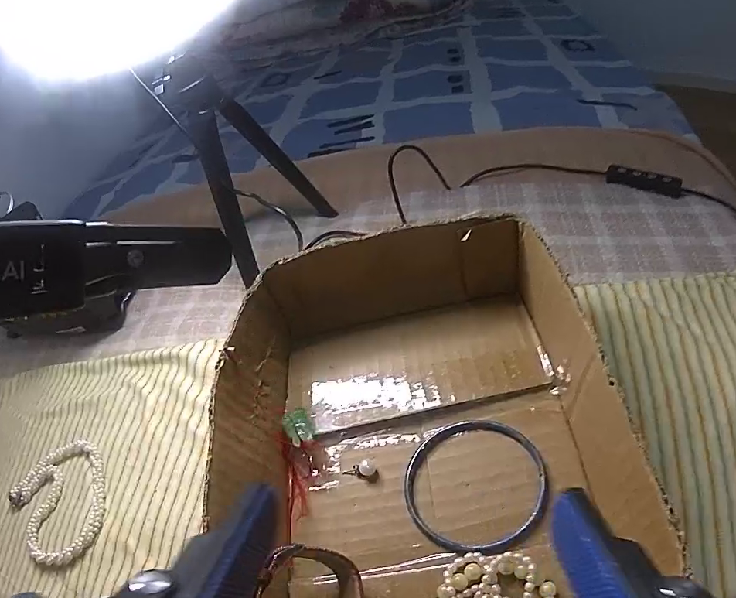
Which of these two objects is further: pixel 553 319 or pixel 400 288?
pixel 400 288

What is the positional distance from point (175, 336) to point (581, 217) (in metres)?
0.335

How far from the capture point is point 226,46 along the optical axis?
967 millimetres

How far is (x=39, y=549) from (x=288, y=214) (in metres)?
0.362

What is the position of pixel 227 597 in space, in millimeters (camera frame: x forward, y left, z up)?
(69, 26, -51)

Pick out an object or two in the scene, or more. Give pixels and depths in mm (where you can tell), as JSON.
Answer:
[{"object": "striped cloth", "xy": [731, 413], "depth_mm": 197}, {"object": "small pearl earring", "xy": [364, 471], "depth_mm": 235}, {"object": "dark bangle", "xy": [476, 486]}, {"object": "pearl necklace", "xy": [63, 506]}, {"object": "cardboard box", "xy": [589, 404], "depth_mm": 196}]

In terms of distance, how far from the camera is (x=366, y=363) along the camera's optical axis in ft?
0.928

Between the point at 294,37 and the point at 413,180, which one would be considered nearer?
the point at 413,180

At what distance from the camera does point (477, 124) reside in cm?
52.9

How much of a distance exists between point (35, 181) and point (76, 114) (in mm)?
177

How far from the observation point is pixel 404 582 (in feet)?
0.618

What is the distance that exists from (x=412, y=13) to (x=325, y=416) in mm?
948

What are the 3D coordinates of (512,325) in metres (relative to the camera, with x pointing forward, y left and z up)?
(0.276, -0.086, -0.015)

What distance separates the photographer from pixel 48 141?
711 mm

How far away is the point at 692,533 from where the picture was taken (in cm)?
16.5

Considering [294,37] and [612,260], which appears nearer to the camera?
[612,260]

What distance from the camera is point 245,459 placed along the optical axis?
21.9cm

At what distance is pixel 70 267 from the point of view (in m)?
0.084
